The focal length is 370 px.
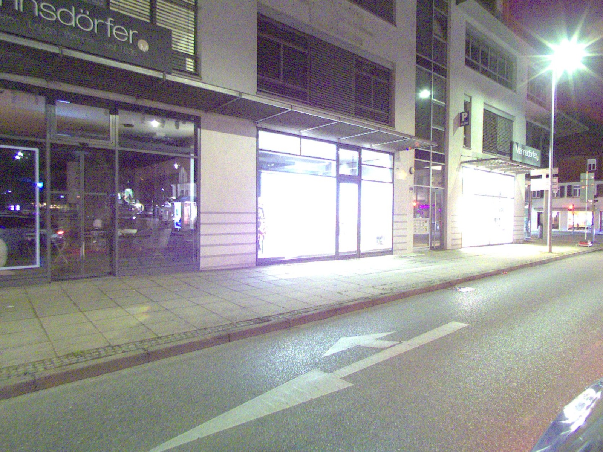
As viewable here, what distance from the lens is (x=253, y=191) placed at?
31.3 ft

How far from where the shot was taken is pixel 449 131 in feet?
53.3

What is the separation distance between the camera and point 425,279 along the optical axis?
8567mm

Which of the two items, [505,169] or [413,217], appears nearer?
[413,217]

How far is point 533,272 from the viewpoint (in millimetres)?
10893

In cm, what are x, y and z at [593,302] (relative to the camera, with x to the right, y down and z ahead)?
(527, 133, 718)

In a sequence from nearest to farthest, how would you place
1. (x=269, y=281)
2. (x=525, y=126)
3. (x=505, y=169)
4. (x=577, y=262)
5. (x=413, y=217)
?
1. (x=269, y=281)
2. (x=577, y=262)
3. (x=413, y=217)
4. (x=505, y=169)
5. (x=525, y=126)

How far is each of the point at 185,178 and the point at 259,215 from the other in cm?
287

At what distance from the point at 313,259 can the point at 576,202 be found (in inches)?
1859

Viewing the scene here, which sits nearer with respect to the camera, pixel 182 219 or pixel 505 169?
pixel 182 219

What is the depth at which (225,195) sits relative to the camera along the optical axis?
899cm

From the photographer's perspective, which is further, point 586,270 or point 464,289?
point 586,270

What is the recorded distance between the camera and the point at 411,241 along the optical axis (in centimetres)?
1447

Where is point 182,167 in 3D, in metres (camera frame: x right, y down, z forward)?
(-3.73, -1.75, 11.45)

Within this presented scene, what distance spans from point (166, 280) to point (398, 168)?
9.53m

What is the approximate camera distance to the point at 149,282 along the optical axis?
6893mm

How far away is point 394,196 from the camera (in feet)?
44.7

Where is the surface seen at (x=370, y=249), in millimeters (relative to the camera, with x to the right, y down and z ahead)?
(2323, 770, 12890)

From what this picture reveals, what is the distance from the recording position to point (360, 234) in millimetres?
12422

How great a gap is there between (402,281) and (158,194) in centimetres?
862

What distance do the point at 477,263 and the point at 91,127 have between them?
38.4 ft

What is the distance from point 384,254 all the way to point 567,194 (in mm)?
44088

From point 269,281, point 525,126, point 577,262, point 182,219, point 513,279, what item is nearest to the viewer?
point 269,281
